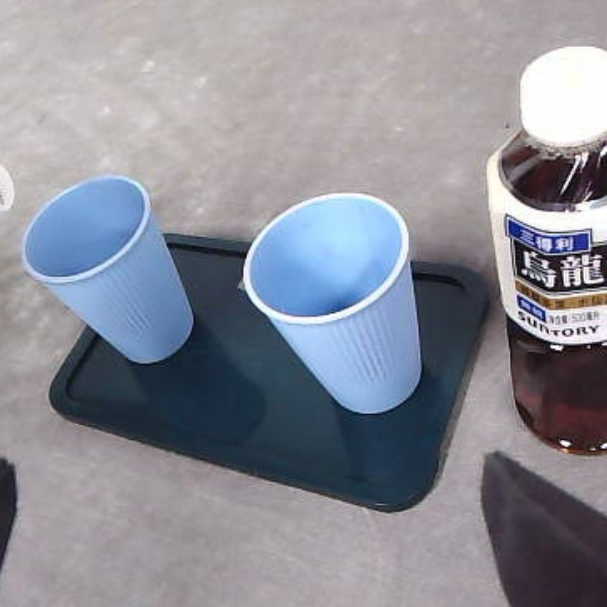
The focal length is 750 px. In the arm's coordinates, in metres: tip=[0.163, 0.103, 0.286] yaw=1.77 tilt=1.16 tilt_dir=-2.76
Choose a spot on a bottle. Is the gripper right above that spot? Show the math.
Bottle: at (577, 184)
Spot straight below the gripper: below the image
Gap right in the image ≈ 0.084 m
Gap up in the image ≈ 0.136 m
Image right, in the arm's axes = (cos(yaw), sin(yaw)) = (cos(1.77), sin(1.77)) = (-0.198, 0.980)
Image up, in the arm's axes = (-sin(yaw), cos(yaw)) = (-0.980, -0.198)
Move = gap right × image right + gap up × image up = 0.084 × (-0.198, 0.980) + 0.136 × (-0.980, -0.198) = (-0.150, 0.055) m
Target = tip + move = (0.163, 0.103) + (-0.150, 0.055) = (0.013, 0.158) m
Distance to move = √((-0.150)² + 0.055²) = 0.160 m
Lined up (within 0.02 m)? 0.160 ≥ 0.02, so no
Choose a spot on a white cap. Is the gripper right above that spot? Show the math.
White cap: at (571, 85)
Spot straight below the gripper: below the image
Gap right in the image ≈ 0.088 m
Gap up in the image ≈ 0.152 m
Image right, in the arm's axes = (cos(yaw), sin(yaw)) = (cos(1.77), sin(1.77)) = (-0.198, 0.980)
Image up, in the arm's axes = (-sin(yaw), cos(yaw)) = (-0.980, -0.198)
Move = gap right × image right + gap up × image up = 0.088 × (-0.198, 0.980) + 0.152 × (-0.980, -0.198) = (-0.166, 0.056) m
Target = tip + move = (0.163, 0.103) + (-0.166, 0.056) = (-0.003, 0.159) m
Distance to move = √((-0.166)² + 0.056²) = 0.175 m
Lined up (within 0.02 m)? 0.175 ≥ 0.02, so no
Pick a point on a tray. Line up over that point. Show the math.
Tray: at (232, 401)
Spot straight below the gripper: below the image
Gap right in the image ≈ -0.109 m
Gap up in the image ≈ 0.207 m
Image right, in the arm's axes = (cos(yaw), sin(yaw)) = (cos(1.77), sin(1.77)) = (-0.198, 0.980)
Image up, in the arm's axes = (-sin(yaw), cos(yaw)) = (-0.980, -0.198)
Move = gap right × image right + gap up × image up = -0.109 × (-0.198, 0.980) + 0.207 × (-0.980, -0.198) = (-0.181, -0.148) m
Target = tip + move = (0.163, 0.103) + (-0.181, -0.148) = (-0.018, -0.045) m
Distance to move = √((-0.181)² + (-0.148)²) = 0.234 m
Lined up before moving (within 0.02 m)? 0.234 ≥ 0.02, so no
